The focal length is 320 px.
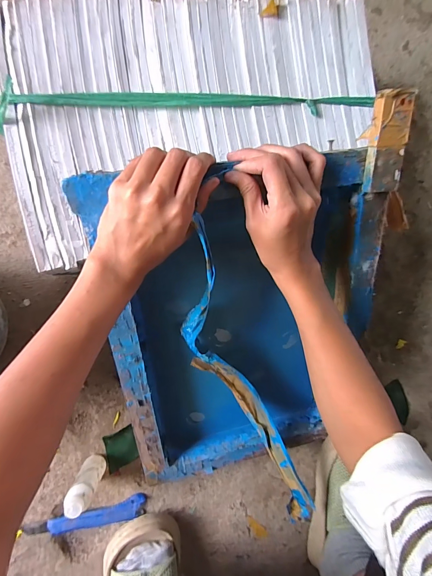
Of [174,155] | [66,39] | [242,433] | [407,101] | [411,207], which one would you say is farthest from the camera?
[411,207]

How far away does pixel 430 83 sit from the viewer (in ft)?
1.770

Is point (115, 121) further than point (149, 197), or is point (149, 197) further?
point (115, 121)

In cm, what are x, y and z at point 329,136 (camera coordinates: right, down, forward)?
(13.2, -17.6, 37.1)

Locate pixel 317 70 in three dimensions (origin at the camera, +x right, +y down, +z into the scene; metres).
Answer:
(0.118, -0.252, 0.370)

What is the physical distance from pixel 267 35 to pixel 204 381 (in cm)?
42.7

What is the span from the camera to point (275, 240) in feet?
0.916

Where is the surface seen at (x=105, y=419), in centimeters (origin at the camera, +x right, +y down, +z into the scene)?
(-16.1, 19.2, 46.7)

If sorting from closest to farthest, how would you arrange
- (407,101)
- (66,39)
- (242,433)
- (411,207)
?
(407,101) < (66,39) < (242,433) < (411,207)

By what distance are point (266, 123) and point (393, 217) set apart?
18.7cm

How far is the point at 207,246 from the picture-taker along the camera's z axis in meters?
0.286

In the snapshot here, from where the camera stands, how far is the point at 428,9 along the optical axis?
1.790ft

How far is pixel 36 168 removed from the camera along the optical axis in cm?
32.5

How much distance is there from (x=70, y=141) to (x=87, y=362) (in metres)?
0.231

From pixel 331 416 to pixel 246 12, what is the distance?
446 millimetres

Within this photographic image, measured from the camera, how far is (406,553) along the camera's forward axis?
226mm

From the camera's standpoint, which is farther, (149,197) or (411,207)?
(411,207)

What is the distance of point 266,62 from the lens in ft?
1.173

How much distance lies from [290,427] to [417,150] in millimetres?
504

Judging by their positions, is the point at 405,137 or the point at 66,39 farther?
the point at 66,39

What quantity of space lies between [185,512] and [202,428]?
0.472 feet

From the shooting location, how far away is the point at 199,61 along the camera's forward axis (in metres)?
0.343

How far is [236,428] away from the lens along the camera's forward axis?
1.536 feet
